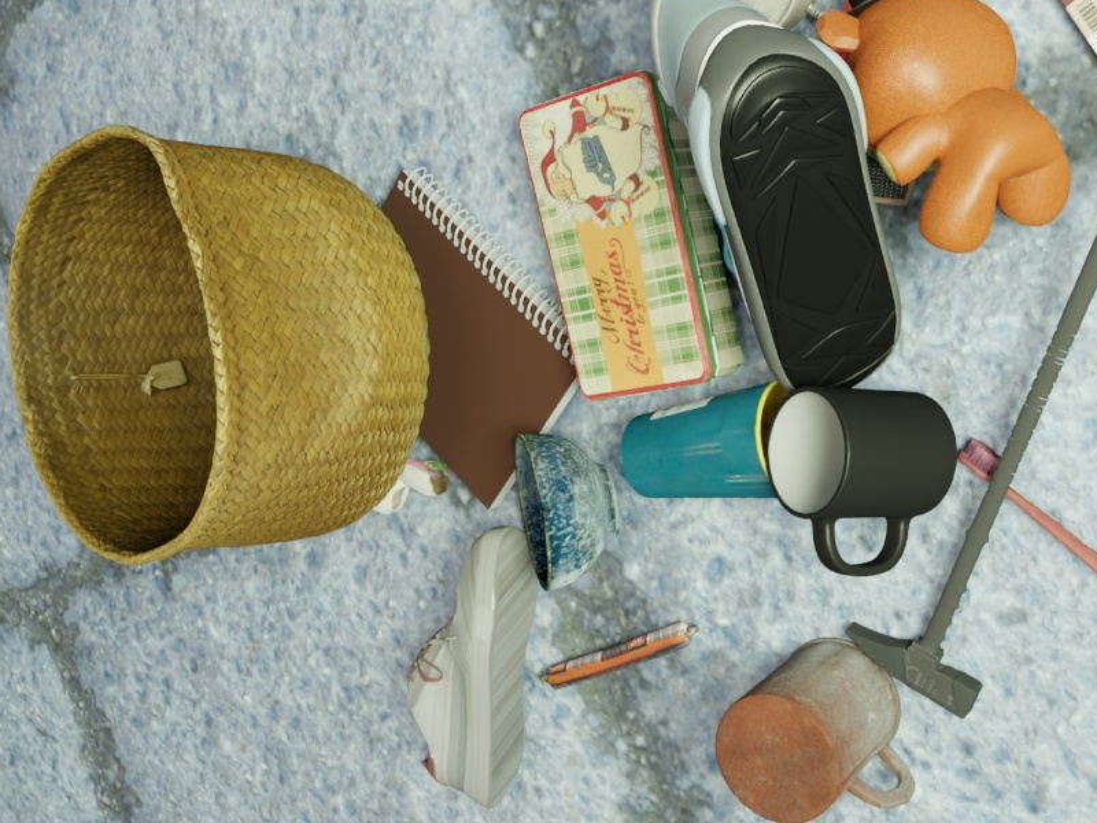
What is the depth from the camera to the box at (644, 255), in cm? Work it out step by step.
Edges: (596, 84), (667, 389)
Actual size across the line of sight ≈ 20.9 cm
Size in pixels = sqrt((667 - 596)^2 + (389 - 84)^2) = 313 px
Focal length ≈ 1260 px
Depth = focal length * actual size / size in pixels = 1260 * 20.9 / 313 = 84.1 cm
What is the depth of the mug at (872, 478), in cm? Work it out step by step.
Edges: (766, 460), (955, 460)
Actual size across the line of sight ≈ 11.5 cm
Size in pixels = 955 - 766 = 189 px
Depth = focal length * actual size / size in pixels = 1260 * 11.5 / 189 = 76.7 cm
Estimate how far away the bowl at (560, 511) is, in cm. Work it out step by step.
Edges: (541, 433), (567, 585)
Actual size across the line of sight ≈ 11.0 cm
Size in pixels = sqrt((567 - 541)^2 + (585 - 433)^2) = 154 px
Depth = focal length * actual size / size in pixels = 1260 * 11.0 / 154 = 90.0 cm
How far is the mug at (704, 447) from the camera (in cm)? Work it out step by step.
Edges: (620, 440), (766, 440)
Actual size across the line of sight ≈ 9.7 cm
Size in pixels = 766 - 620 = 146 px
Depth = focal length * actual size / size in pixels = 1260 * 9.7 / 146 = 83.7 cm
